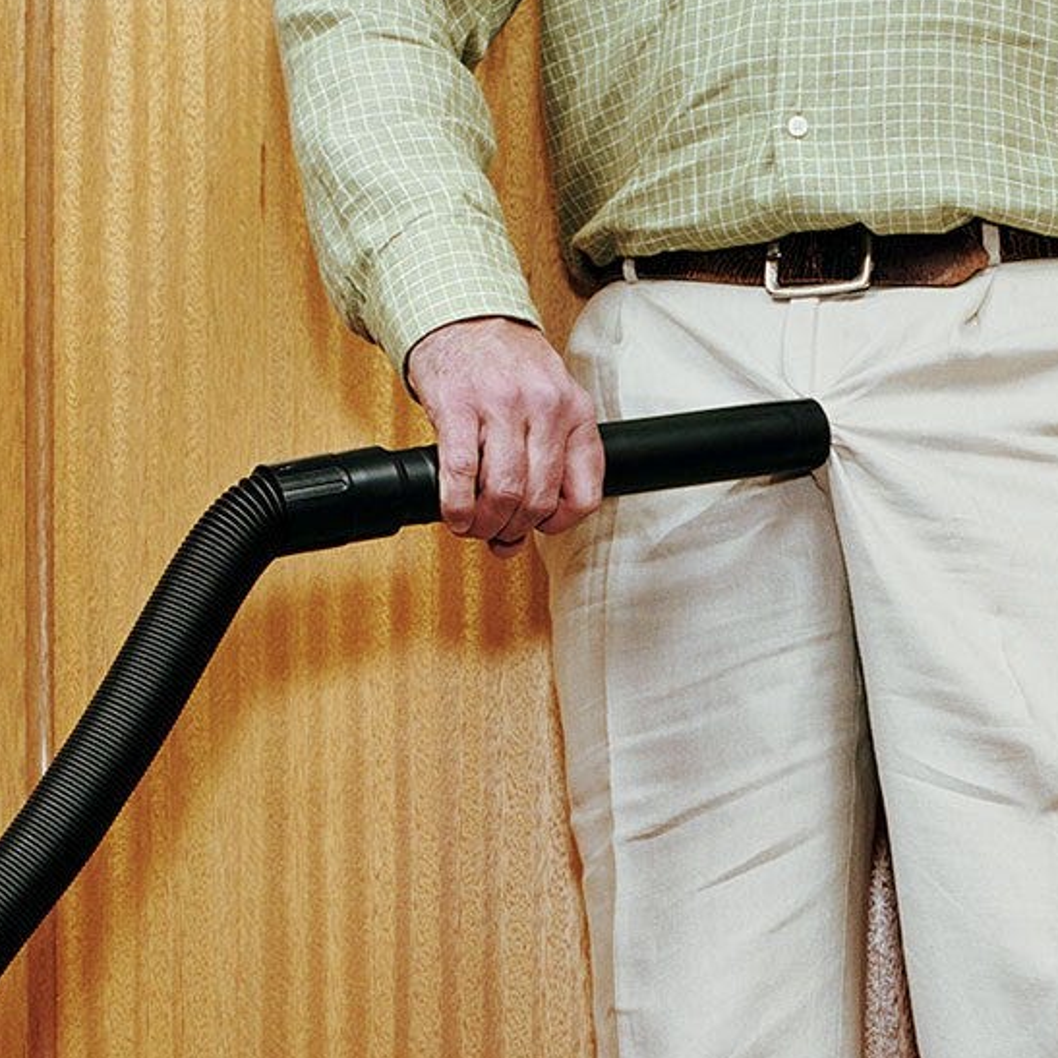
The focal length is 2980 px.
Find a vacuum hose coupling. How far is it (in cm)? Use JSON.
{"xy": [625, 465], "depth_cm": 174.9}
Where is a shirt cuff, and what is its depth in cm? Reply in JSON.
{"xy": [441, 283], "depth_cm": 177.3}
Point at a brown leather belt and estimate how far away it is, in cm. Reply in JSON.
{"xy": [879, 262], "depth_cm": 191.0}
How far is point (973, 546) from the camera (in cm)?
183.6
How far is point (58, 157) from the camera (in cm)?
211.1
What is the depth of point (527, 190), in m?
2.13
